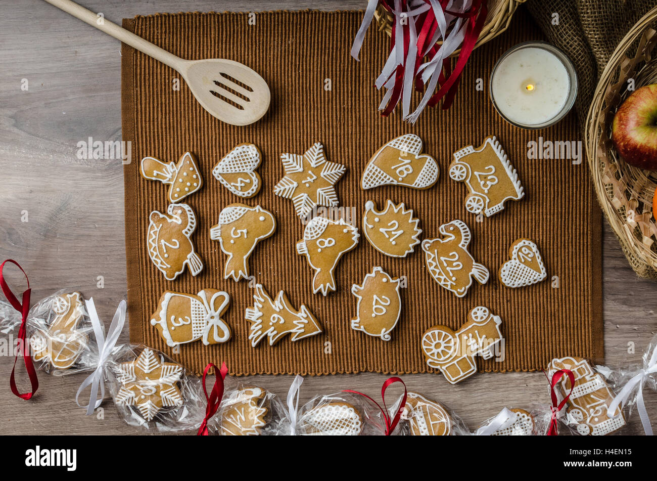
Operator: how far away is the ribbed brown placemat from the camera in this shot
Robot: ~535 millimetres
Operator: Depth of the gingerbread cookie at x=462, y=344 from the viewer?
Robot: ~530 millimetres
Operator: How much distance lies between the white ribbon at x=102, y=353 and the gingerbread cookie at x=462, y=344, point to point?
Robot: ~338 millimetres
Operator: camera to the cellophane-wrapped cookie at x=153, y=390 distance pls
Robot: ~533 millimetres
